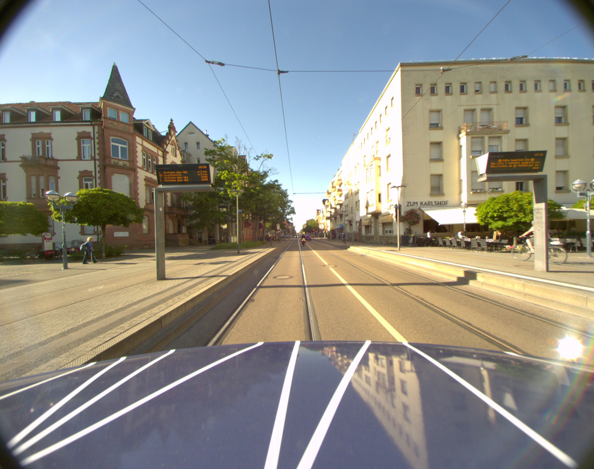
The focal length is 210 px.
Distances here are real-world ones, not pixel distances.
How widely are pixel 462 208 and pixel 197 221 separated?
38.3 meters

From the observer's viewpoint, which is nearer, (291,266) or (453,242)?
(291,266)

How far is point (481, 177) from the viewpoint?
6213 millimetres

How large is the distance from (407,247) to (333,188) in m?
46.2

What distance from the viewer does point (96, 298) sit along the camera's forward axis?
5210mm

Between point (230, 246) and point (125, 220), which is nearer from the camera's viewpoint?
point (125, 220)

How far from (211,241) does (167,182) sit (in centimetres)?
3460

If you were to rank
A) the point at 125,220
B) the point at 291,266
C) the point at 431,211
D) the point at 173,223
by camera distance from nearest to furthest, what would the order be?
the point at 291,266
the point at 125,220
the point at 431,211
the point at 173,223

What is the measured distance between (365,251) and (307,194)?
801 cm

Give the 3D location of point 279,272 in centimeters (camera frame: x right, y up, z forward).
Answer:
(-86, -161, 935)

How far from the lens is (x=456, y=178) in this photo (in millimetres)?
21124

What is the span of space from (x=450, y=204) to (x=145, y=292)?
25.4m

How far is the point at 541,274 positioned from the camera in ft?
20.1

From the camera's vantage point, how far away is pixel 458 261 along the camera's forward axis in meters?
9.69

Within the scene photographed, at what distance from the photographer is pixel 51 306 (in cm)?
480

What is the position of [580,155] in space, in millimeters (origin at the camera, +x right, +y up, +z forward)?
(28497, 8195, 21043)

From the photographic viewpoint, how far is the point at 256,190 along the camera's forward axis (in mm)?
22555

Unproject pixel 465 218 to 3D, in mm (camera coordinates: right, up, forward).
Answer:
(15095, 1630, 18777)

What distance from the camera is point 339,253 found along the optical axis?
17288mm

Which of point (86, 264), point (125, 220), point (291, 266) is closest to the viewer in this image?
point (291, 266)

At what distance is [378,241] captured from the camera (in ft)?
96.2

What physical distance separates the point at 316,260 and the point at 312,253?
4.64m

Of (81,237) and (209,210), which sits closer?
(81,237)
